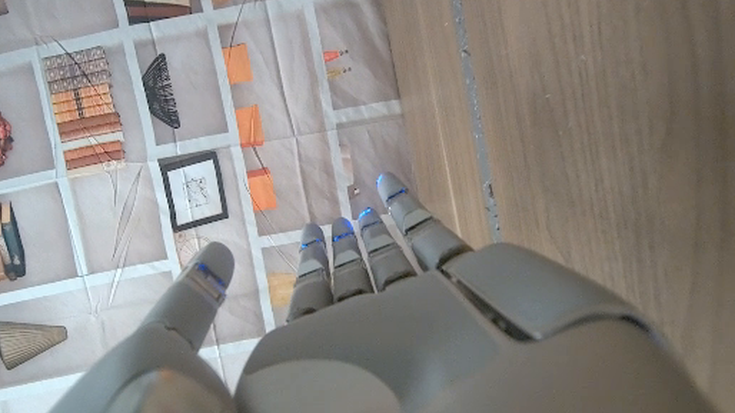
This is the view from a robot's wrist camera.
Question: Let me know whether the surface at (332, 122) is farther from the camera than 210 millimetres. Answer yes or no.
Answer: yes

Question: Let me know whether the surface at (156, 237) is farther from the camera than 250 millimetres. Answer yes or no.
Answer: yes

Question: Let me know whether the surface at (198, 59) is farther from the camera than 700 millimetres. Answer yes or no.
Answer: no

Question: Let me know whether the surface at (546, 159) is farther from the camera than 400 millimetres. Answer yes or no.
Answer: no

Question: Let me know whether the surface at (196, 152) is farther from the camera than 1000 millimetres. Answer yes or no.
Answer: no

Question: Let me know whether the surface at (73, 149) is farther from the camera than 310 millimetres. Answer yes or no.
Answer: yes

